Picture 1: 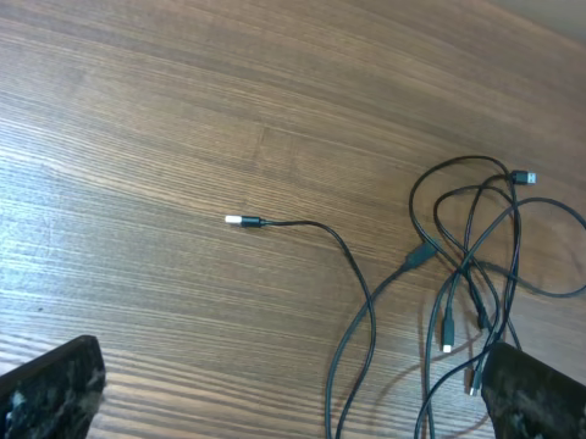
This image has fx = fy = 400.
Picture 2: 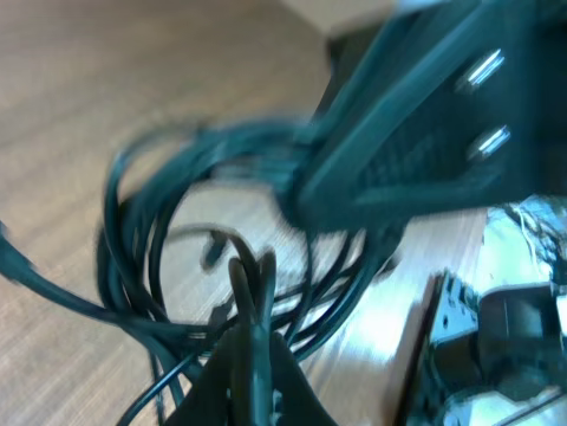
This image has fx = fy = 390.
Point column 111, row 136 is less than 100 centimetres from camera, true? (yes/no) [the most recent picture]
Yes
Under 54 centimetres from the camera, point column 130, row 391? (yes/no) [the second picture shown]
Yes
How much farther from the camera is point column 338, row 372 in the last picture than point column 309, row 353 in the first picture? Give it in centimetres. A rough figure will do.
8 centimetres
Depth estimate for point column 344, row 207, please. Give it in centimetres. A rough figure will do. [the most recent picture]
Roughly 11 centimetres
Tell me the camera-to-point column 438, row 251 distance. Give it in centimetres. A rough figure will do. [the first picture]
Roughly 40 centimetres
